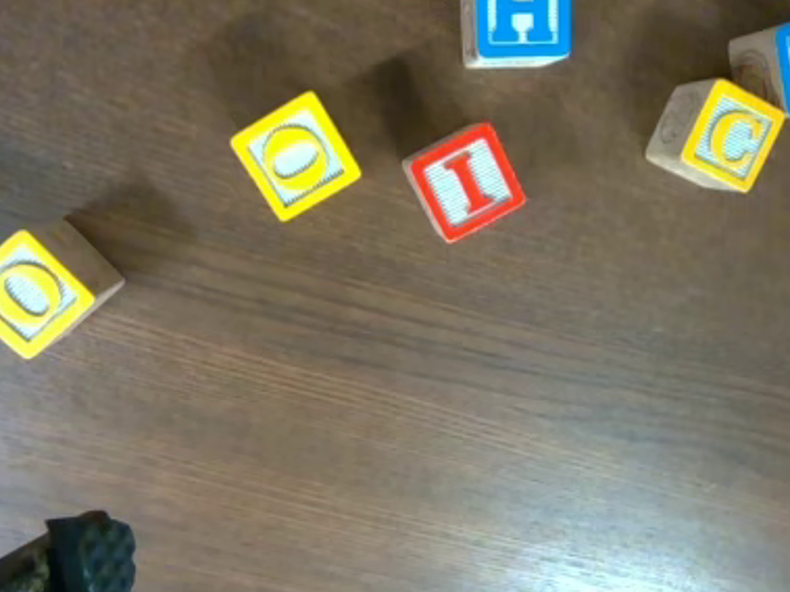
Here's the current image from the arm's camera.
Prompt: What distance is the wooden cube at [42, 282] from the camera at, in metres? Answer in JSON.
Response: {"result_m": 0.208}

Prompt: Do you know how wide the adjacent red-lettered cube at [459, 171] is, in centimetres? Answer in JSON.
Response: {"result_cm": 3.1}

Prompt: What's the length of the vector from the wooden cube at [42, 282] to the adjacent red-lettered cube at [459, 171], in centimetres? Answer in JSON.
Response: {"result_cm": 13.4}

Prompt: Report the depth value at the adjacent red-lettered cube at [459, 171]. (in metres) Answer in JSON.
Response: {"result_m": 0.219}

